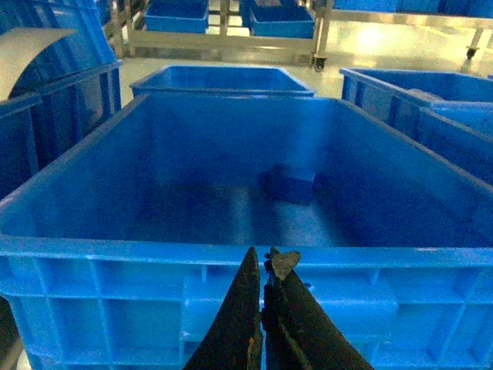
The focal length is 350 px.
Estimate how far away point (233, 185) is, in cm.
60.2
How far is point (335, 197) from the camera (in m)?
0.545
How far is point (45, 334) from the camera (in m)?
0.188
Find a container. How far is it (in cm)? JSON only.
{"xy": [173, 79], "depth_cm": 95.9}
